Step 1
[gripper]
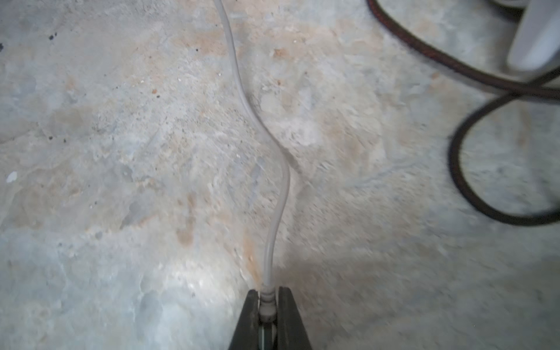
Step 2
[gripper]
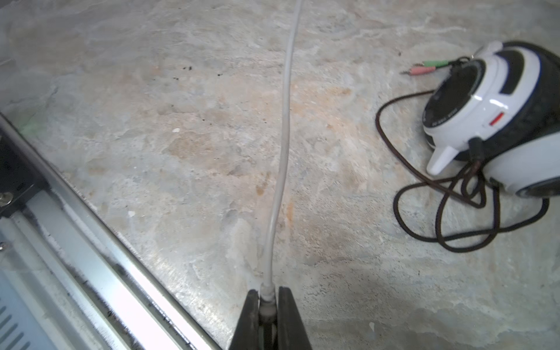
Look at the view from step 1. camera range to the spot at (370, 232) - 0.108 m
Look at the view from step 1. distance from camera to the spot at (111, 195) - 0.129 m
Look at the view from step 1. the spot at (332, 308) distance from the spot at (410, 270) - 0.045 m
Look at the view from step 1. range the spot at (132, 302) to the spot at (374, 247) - 0.145 m
